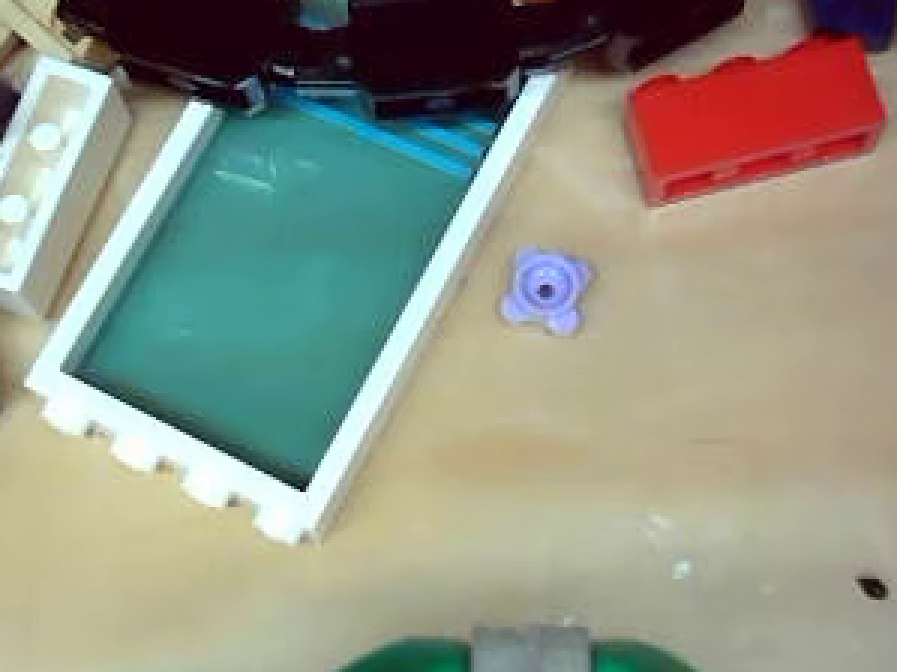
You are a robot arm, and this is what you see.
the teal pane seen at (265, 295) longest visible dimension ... 5.7 cm
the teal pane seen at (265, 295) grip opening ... 4.0 cm
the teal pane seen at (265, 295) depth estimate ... 16.4 cm
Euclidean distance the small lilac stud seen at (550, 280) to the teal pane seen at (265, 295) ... 4.5 cm
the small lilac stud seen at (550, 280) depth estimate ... 16.2 cm
